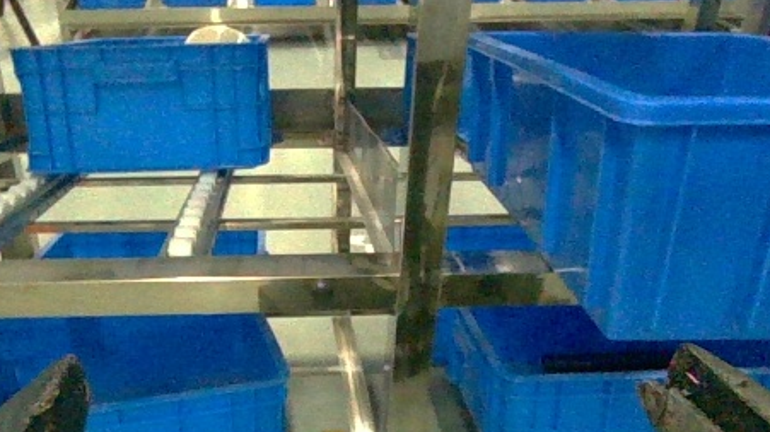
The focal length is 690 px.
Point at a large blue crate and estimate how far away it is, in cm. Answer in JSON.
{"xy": [149, 103], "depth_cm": 86.1}
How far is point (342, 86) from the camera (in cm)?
123.1
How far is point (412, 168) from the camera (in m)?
0.56
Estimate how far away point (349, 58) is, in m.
1.21
